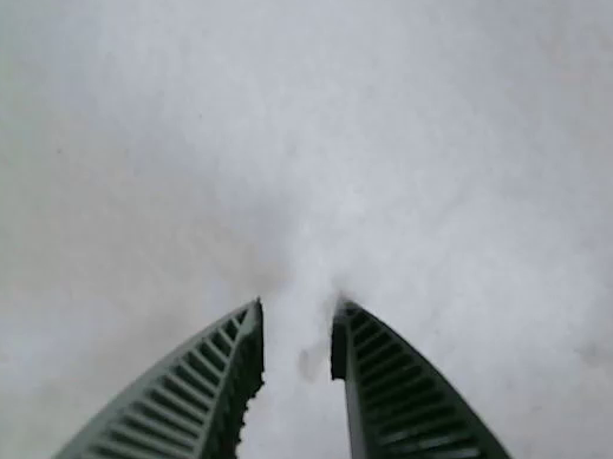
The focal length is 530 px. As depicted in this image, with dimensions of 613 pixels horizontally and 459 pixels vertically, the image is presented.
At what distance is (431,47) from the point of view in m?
0.144

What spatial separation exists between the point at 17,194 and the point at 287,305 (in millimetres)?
78

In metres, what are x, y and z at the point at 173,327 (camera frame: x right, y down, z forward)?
(-0.036, 0.027, 0.144)

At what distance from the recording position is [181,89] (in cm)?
14.2

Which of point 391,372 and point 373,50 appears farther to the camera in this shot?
point 373,50

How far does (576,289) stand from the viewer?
148 millimetres

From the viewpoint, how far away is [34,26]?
0.140 metres

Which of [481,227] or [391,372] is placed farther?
[481,227]

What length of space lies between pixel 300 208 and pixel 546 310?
0.073 meters

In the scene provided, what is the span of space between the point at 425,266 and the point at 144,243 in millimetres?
76

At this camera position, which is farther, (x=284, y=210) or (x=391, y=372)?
(x=284, y=210)

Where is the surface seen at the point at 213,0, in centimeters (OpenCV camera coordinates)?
(-2.5, -6.1, 14.2)

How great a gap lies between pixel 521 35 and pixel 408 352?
0.308 feet

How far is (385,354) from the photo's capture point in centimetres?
10.6

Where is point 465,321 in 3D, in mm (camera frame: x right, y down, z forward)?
(44, 25, 147)

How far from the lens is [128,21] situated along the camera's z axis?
141 mm

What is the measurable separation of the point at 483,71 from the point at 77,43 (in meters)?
0.109

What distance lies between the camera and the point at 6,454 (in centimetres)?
14.4

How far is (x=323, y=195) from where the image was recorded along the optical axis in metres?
0.145

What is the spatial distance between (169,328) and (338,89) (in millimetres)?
79

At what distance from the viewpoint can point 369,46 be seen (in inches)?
5.65
